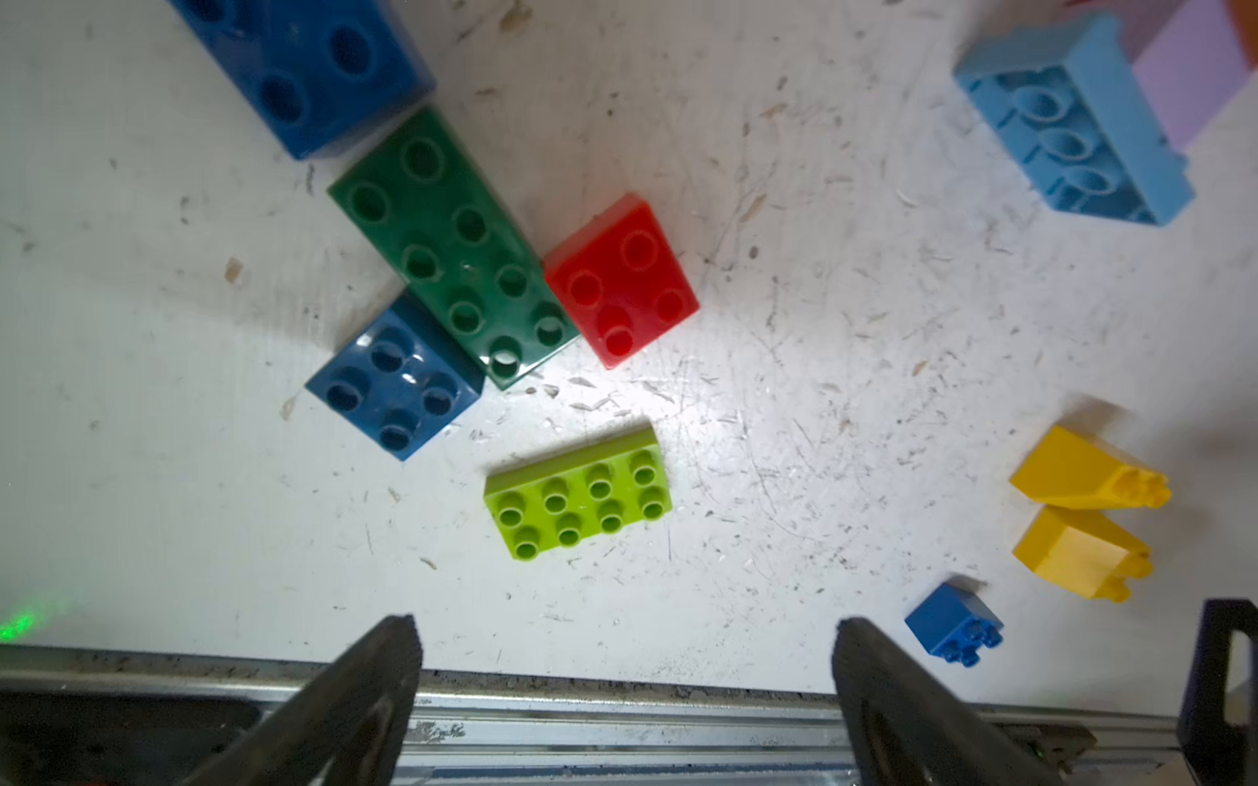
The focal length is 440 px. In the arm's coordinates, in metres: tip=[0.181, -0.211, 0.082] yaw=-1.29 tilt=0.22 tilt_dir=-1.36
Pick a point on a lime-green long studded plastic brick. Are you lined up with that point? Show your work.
Lime-green long studded plastic brick: pixel (578, 500)
Going straight down, the gripper lands at: (586, 461)
Error right in the image ≈ -0.003 m
Error up in the image ≈ -0.016 m
Image right, in the arm's axes = (cos(yaw), sin(yaw)) = (cos(-1.29), sin(-1.29)) = (0.277, -0.961)
Image up, in the arm's axes = (-sin(yaw), cos(yaw)) = (0.961, 0.277)
Move = error right · image right + error up · image up = -0.003 · (0.277, -0.961) + (-0.016) · (0.961, 0.277) = (-0.016, -0.002) m
Target = tip + move = (0.181, -0.211) + (-0.016, -0.002) = (0.165, -0.213) m
Distance to move = √((-0.016)² + (-0.002)²) = 0.016 m
Lined up (within 0.02 m)? 0.016 < 0.02, so yes
